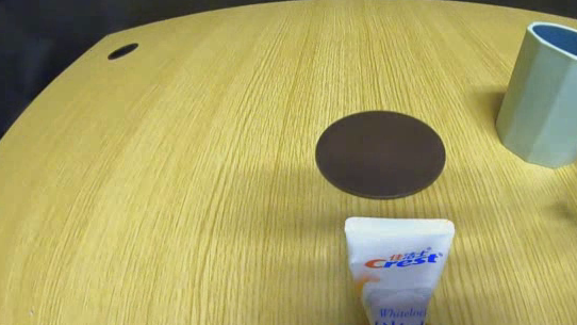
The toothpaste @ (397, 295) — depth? About 12.2 centimetres.
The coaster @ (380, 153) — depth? About 22.0 centimetres.
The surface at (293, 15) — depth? About 46.3 centimetres.
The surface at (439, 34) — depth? About 37.6 centimetres.
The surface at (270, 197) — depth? About 21.1 centimetres.
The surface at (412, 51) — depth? About 34.2 centimetres.
